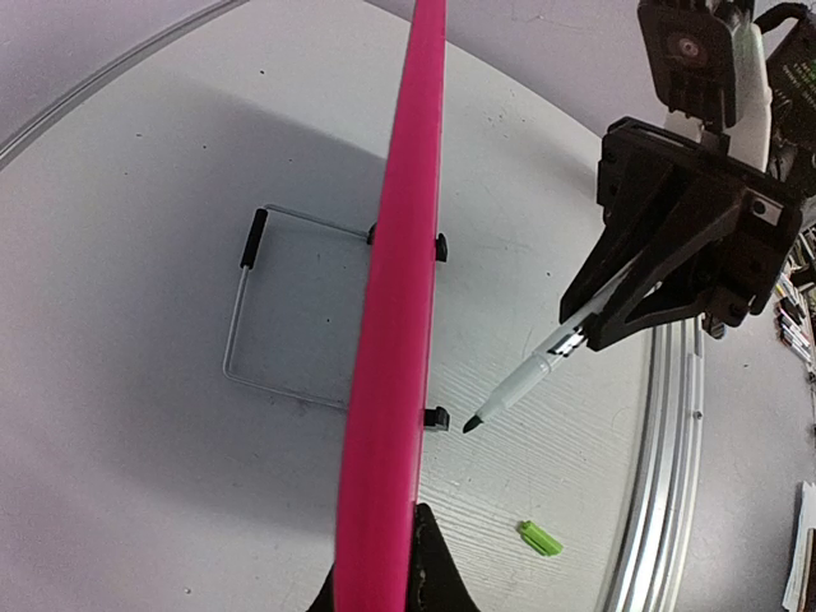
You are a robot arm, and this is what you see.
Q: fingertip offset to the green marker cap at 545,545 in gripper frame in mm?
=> I can touch the green marker cap at 545,545 with my fingertips by moving 121 millimeters right, 226 millimeters down and 125 millimeters forward.
